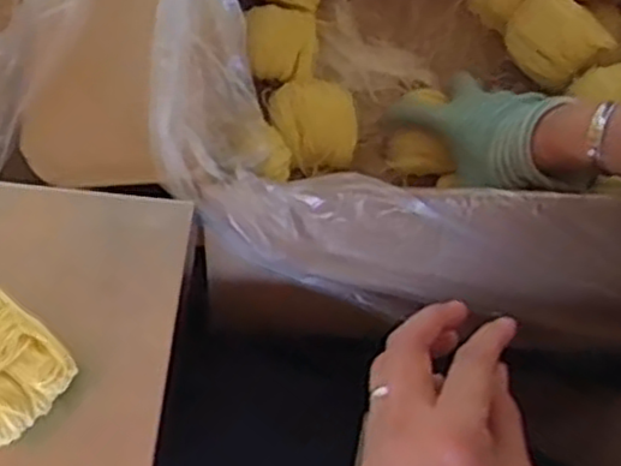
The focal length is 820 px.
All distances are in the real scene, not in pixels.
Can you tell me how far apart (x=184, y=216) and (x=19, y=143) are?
0.15 metres

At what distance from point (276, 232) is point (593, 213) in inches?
7.68

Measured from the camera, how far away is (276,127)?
2.051 feet

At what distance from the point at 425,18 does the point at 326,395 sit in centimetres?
33.8

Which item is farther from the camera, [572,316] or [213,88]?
[572,316]

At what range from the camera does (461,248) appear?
1.735 ft

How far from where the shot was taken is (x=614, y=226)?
511 millimetres

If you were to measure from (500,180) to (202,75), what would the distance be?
216 mm

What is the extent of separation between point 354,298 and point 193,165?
0.451 ft

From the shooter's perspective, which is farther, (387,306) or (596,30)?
(596,30)

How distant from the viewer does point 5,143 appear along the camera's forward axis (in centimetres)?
57.6

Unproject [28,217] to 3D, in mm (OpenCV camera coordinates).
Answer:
(-167, -9, 482)

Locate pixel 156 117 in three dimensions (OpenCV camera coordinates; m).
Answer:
(-0.095, -0.072, 0.505)

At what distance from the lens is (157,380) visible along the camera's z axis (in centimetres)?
46.4

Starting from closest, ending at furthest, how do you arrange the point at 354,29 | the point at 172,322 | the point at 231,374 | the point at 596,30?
the point at 172,322, the point at 231,374, the point at 596,30, the point at 354,29

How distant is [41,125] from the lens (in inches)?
21.52

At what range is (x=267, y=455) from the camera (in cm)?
51.3

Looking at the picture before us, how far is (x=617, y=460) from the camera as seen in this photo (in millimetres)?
974

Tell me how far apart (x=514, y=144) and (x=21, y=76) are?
1.120ft

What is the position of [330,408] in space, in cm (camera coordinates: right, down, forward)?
(1.3, 11.4, 53.6)

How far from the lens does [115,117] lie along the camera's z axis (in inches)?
20.65

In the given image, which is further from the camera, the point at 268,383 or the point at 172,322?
the point at 268,383

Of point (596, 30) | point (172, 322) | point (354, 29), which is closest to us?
point (172, 322)
